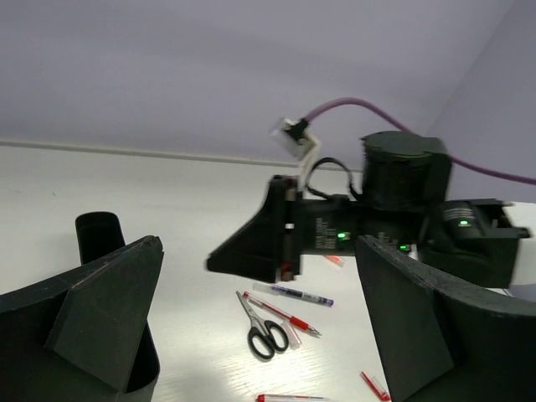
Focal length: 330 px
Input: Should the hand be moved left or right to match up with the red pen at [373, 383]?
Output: right
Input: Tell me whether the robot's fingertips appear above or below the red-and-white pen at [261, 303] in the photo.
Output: Above.
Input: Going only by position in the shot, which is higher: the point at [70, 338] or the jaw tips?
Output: The jaw tips.
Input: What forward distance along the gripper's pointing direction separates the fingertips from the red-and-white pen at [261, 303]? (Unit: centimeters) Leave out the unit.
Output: 12.6
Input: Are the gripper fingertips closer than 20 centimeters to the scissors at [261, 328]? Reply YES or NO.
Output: NO.
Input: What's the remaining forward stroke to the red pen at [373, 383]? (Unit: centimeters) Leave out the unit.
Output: 1.6
